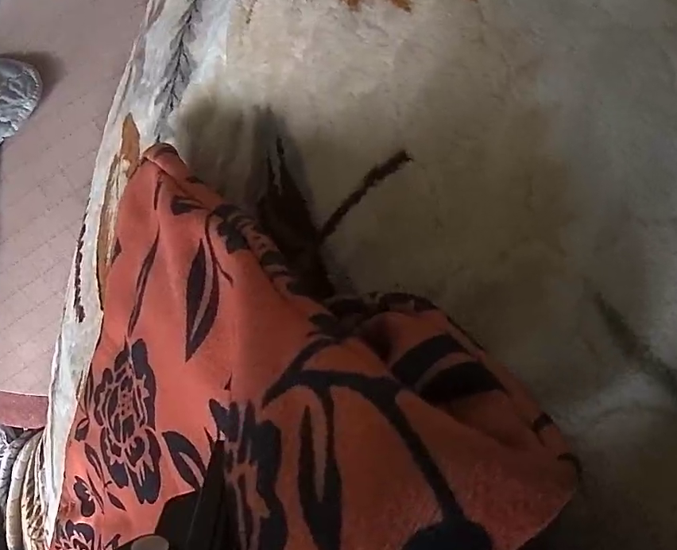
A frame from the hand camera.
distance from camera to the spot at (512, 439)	6.6 cm.
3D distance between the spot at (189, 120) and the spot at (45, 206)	40.6 cm.
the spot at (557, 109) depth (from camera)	7.8 cm.
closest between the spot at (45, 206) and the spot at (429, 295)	The spot at (429, 295).
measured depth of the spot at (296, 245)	15.0 cm.
